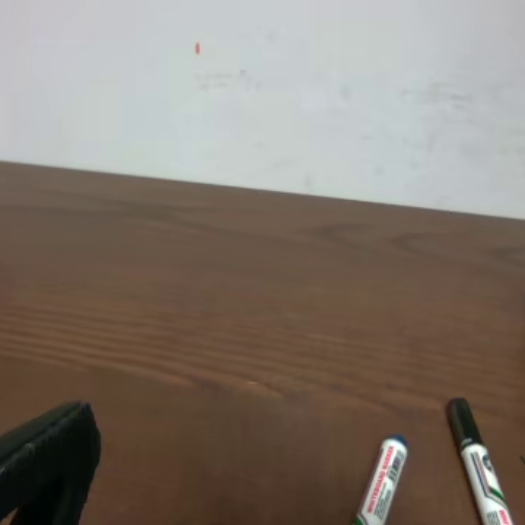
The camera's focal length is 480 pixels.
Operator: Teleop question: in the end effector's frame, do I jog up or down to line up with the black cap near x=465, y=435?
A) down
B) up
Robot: A) down
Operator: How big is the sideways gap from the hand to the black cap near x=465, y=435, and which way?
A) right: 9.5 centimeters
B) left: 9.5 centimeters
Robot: A) right: 9.5 centimeters
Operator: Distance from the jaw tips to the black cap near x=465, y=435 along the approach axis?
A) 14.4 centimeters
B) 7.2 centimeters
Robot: A) 14.4 centimeters
